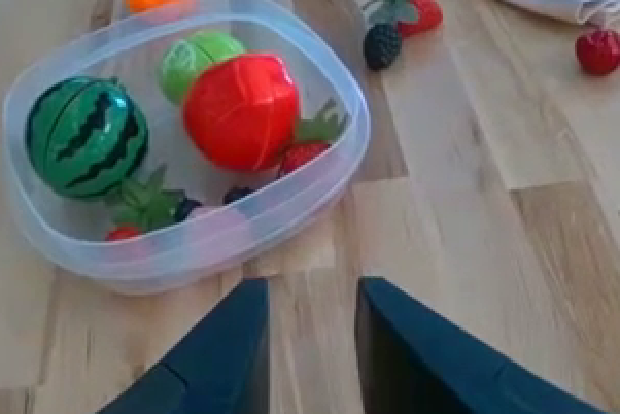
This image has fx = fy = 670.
If an outpainting tool extended the scene outward past the striped melon, away from the red apple located at (242, 112), which border would grow, right or left?
left
To crop the dark berry out of the photo while keeping the red apple located at (242, 112), which edge should you trim from: top or bottom?
top
To start with the rightmost of the two items in the image, which should the arm pick up, the strawberry located at (419, 9) or the green apple located at (198, 62)?
the strawberry
Sweeping the gripper from the image's left edge toward its right edge, which object does it meet first, the dark berry or the green apple located at (198, 62)?
the green apple
In which direction, rightward or leftward from the camera, would a sideways sweep of the dark berry bring it into contact with the striped melon?
leftward
